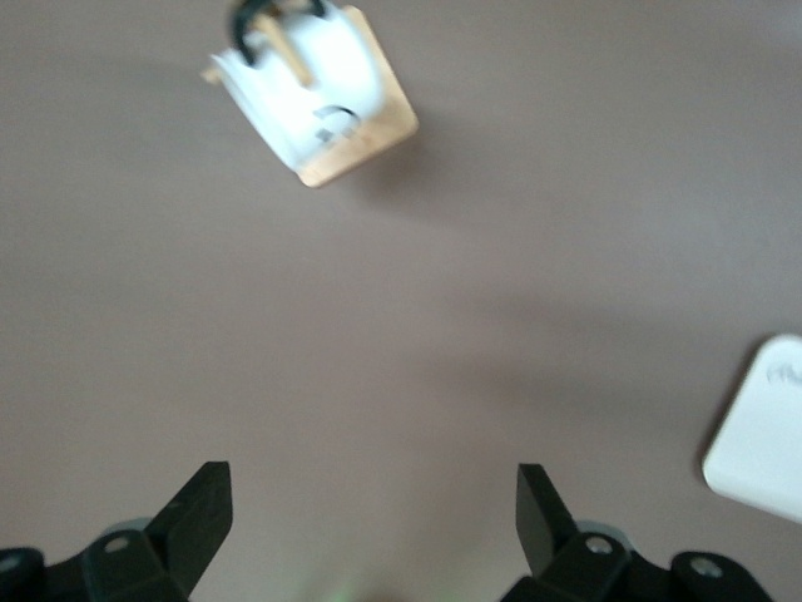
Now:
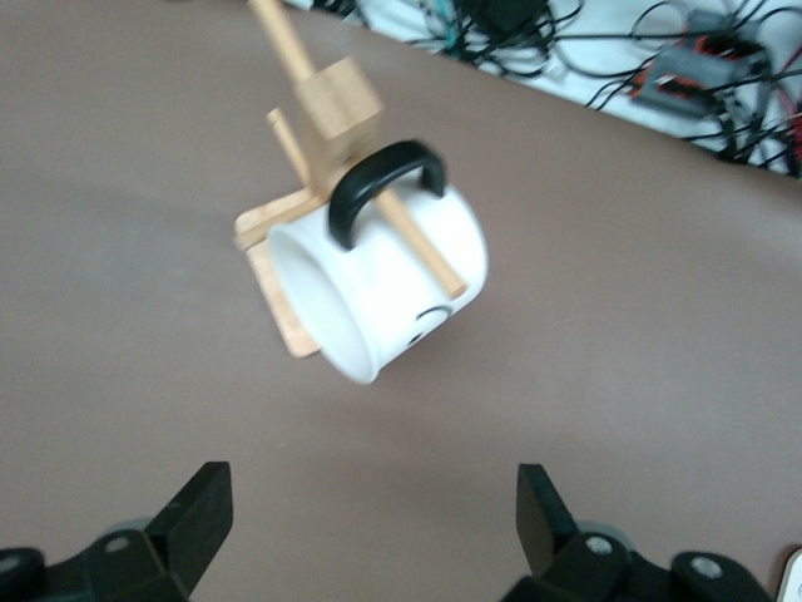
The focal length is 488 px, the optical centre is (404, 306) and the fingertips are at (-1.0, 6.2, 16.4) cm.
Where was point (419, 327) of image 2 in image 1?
[323, 124]
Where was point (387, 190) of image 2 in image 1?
[266, 15]
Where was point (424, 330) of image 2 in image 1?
[328, 127]
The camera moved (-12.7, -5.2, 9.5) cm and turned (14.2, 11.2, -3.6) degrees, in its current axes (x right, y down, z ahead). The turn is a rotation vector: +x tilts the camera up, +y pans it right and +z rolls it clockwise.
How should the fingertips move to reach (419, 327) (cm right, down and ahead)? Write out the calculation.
In image 1: (323, 124)
Lens distortion: small
Without the rotation = (323, 124) rotated by (-14.2, -11.2, 3.6) degrees = (236, 240)
Shift in x = 236 − 419 = -183 px
Pixels from centre = 236 − 404 = -168 px
Depth = (focal length × move right − pixels from centre × move ahead) / shift = (488 × (-12.7) − (-168) × 9.5) / (-183) = (-6197.6 − (-1596)) / (-183) = -4601.6 / (-183) = 25.1 cm
Right of the camera = (x − centre x) × depth / focal length = (419 − 404) × 25.1 / 488 = 0.8 cm
Down from the camera = (y − centre y) × depth / focal length = (327 − 306) × 25.1 / 488 = 1.1 cm
Offset = (right, down, depth) − fingertips = (0.8, 1.1, 25.1) − (-1.0, 6.2, 16.4) = (1.8, -5.1, 8.7) cm
Would closing now pinch that exact spot? no
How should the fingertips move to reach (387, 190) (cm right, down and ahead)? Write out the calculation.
In image 1: (266, 15)
Lens distortion: small
Without the rotation = (266, 15) rotated by (-14.2, -11.2, 3.6) degrees = (192, 137)
Shift in x = 192 − 387 = -195 px
Pixels from centre = 192 − 404 = -212 px
Depth = (focal length × move right − pixels from centre × move ahead) / shift = (488 × (-12.7) − (-212) × 9.5) / (-195) = (-6197.6 − (-2014)) / (-195) = -4183.6 / (-195) = 21.5 cm
Right of the camera = (x − centre x) × depth / focal length = (387 − 404) × 21.5 / 488 = -0.7 cm
Down from the camera = (y − centre y) × depth / focal length = (190 − 306) × 21.5 / 488 = -5.1 cm
Offset = (right, down, depth) − fingertips = (-0.7, -5.1, 21.5) − (-1.0, 6.2, 16.4) = (0.3, -11.3, 5.1) cm
Would closing now pinch that exact spot? no
